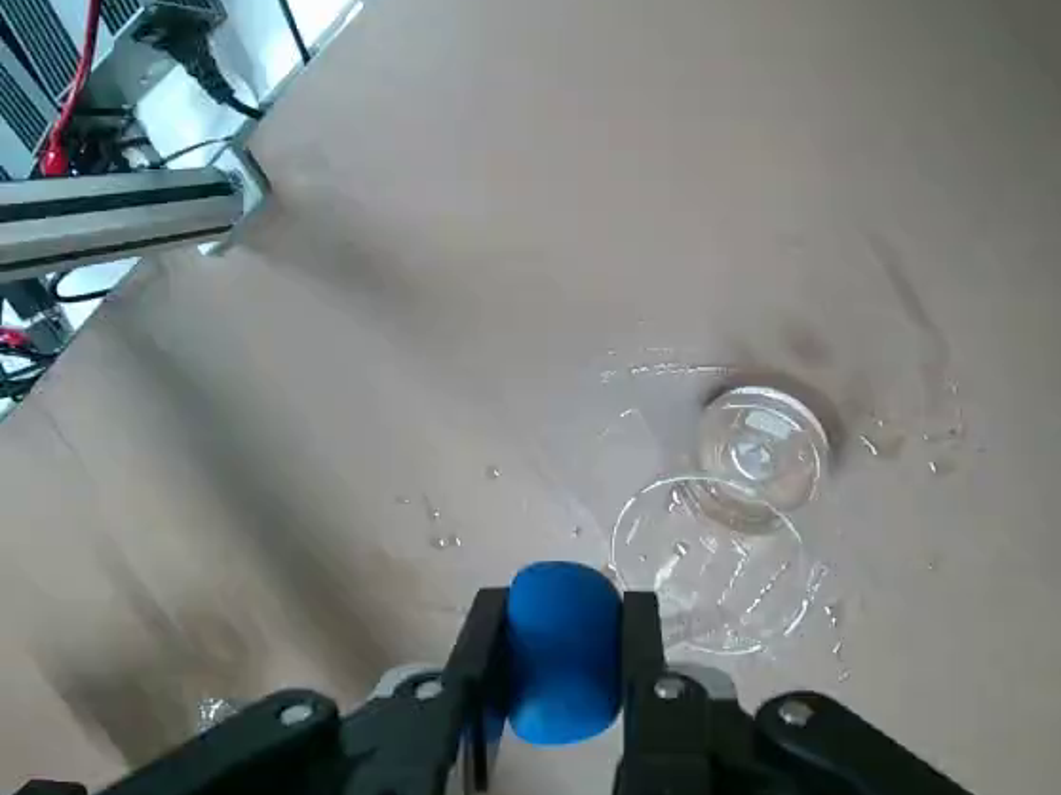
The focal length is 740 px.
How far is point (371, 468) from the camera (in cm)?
54.5
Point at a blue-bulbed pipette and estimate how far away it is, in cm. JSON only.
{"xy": [565, 678], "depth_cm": 13.0}
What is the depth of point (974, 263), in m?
0.359
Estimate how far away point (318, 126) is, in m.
0.468
